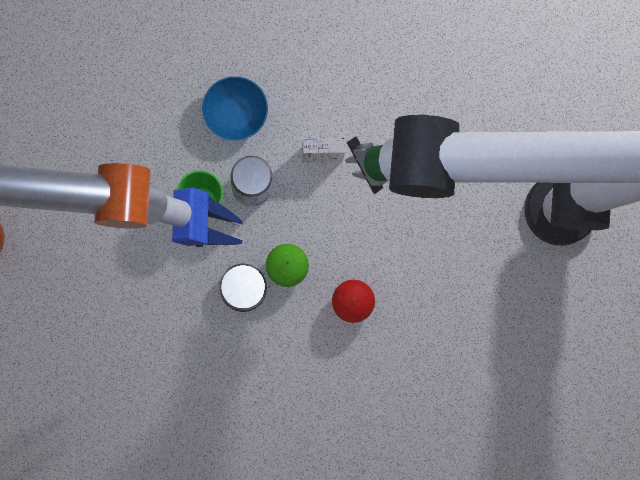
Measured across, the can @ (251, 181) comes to 0.07 m.
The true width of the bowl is 0.12 m.
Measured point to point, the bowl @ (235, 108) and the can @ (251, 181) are 0.19 m apart.
